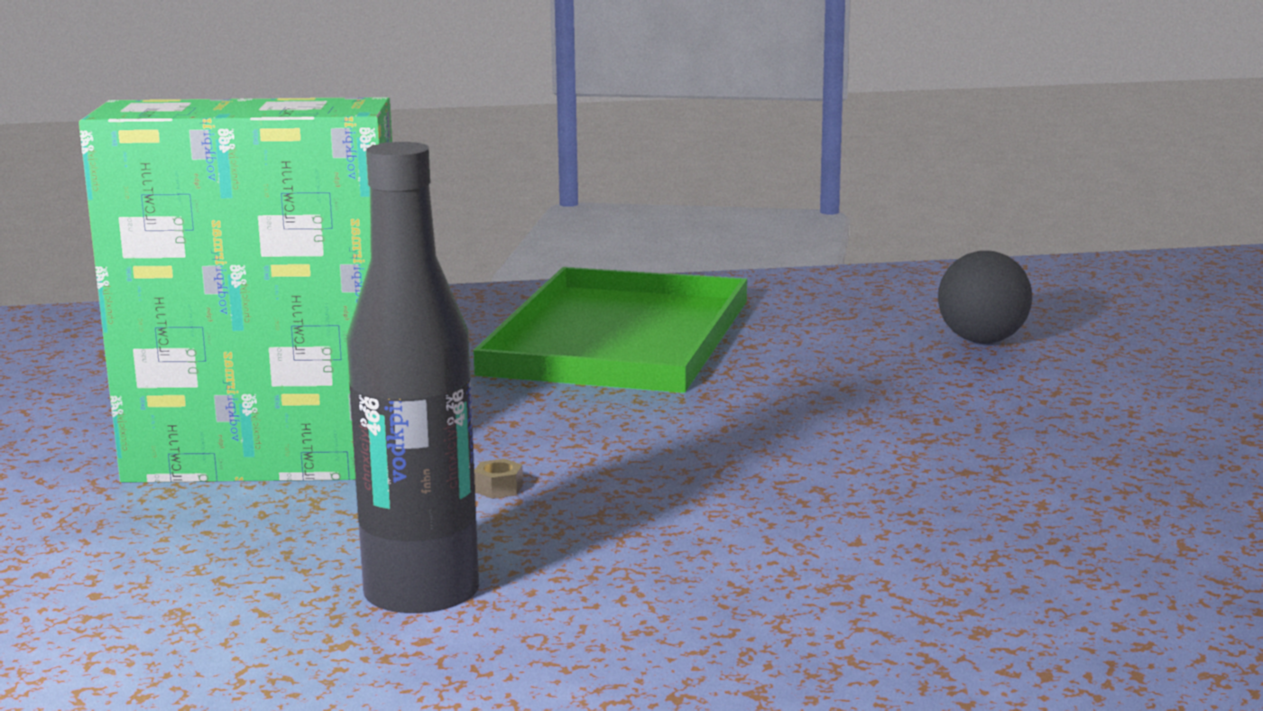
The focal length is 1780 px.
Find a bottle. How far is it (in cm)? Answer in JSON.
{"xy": [410, 402], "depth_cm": 85.5}
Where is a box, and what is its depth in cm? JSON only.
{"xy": [231, 281], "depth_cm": 101.3}
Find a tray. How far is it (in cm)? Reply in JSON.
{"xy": [614, 329], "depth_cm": 130.9}
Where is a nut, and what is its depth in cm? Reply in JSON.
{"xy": [498, 478], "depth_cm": 102.3}
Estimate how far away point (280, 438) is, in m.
1.04
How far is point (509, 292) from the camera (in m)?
1.41
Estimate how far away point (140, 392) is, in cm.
103.5
